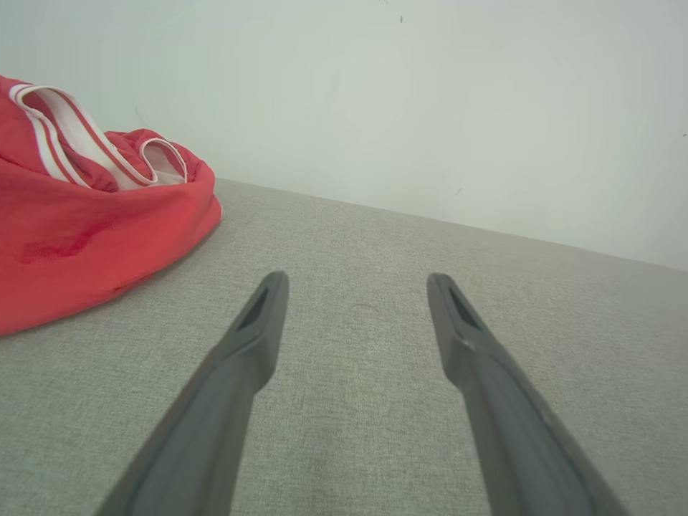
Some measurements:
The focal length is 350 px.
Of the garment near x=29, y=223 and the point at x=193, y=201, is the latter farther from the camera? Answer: yes
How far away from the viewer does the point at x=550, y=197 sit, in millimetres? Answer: 680
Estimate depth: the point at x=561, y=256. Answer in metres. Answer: 0.469
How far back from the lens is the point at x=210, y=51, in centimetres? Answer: 56.0
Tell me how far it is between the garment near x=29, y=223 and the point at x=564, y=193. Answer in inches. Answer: 31.3
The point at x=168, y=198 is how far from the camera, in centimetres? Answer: 28.1
